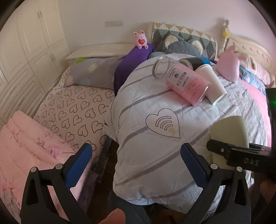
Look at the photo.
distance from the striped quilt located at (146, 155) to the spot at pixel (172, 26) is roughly 1156 millimetres
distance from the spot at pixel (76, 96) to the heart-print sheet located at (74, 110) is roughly 164 millimetres
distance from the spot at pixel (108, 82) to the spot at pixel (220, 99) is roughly 817 millimetres
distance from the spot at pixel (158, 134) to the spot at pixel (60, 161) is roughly 472 millimetres
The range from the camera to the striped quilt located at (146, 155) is 162 millimetres.
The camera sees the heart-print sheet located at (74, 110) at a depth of 765 millimetres.
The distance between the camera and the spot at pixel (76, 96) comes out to 857 millimetres.
